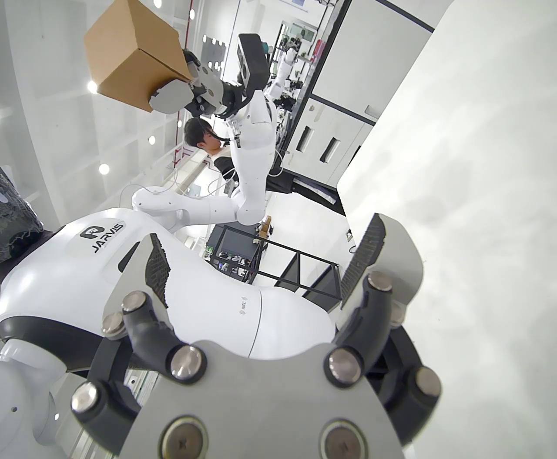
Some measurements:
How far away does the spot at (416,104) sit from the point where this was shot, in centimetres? Depth: 47.1 cm.
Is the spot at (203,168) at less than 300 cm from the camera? No
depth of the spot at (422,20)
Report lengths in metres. Estimated at 0.594 m.
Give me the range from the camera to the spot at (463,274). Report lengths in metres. 0.267 m or so.
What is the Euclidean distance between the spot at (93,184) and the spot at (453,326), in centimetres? ~591.0 cm
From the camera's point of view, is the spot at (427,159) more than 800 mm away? No
